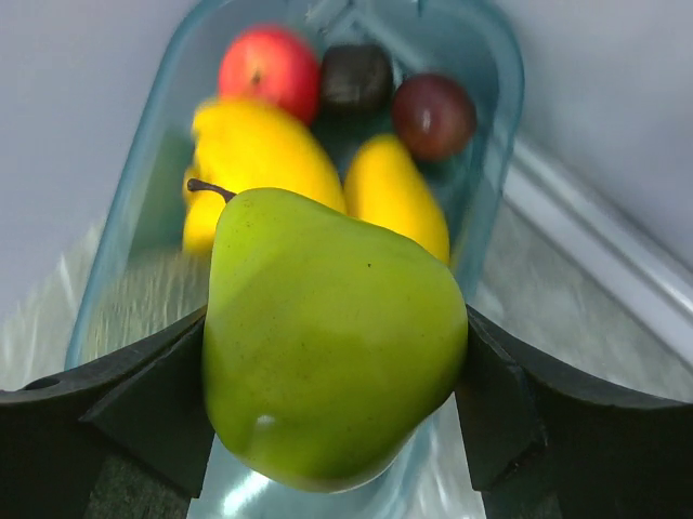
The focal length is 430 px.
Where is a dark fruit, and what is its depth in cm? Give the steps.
Position in the image: (355, 77)
Endpoints: (321, 80), (392, 77)
Apparent size = sqrt((392 - 321)^2 + (80 - 77)^2) = 71 px
Actual size ≈ 5.0 cm
Distance = focal length * actual size / apparent size = 430 * 5.0 / 71 = 30.3 cm
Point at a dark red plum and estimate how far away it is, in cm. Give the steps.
Position in the image: (433, 114)
Endpoints: (413, 75), (453, 155)
Apparent size = sqrt((453 - 413)^2 + (155 - 75)^2) = 89 px
Actual size ≈ 5.9 cm
Distance = focal length * actual size / apparent size = 430 * 5.9 / 89 = 28.5 cm
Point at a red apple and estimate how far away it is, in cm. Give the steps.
Position in the image: (269, 66)
Endpoints: (225, 53), (320, 84)
Apparent size = sqrt((320 - 225)^2 + (84 - 53)^2) = 100 px
Actual size ≈ 7.0 cm
Distance = focal length * actual size / apparent size = 430 * 7.0 / 100 = 30.1 cm
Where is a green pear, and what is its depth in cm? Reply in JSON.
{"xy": [325, 324], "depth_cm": 9.5}
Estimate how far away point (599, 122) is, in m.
0.254
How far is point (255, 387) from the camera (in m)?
0.093
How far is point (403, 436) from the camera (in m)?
0.101
